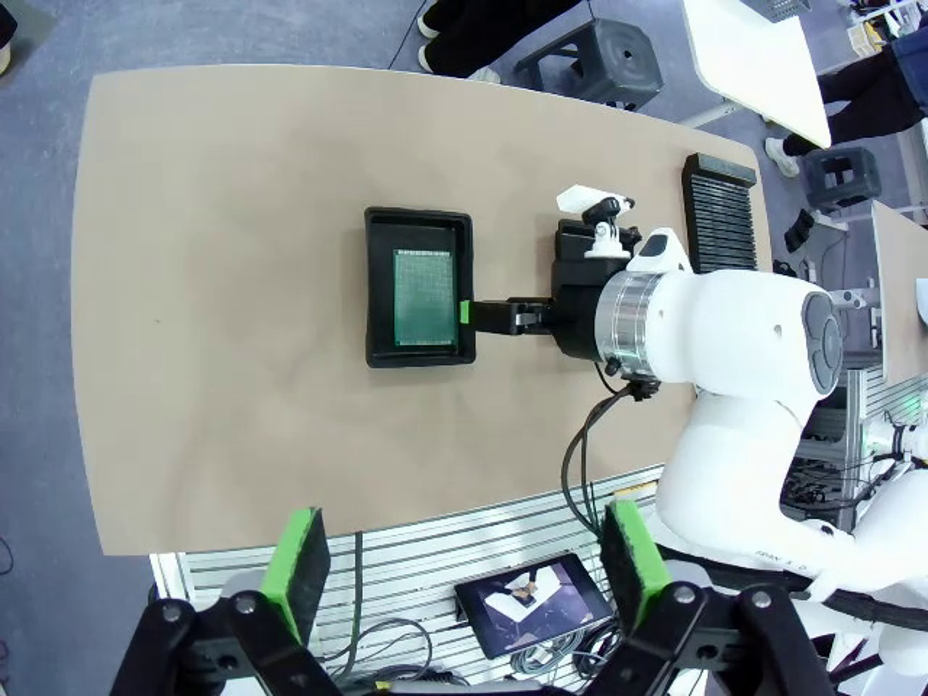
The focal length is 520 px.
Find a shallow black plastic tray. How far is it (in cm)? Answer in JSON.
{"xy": [395, 228], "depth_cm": 63.8}
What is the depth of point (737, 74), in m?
0.940
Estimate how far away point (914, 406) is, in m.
1.707
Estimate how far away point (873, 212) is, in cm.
126.7
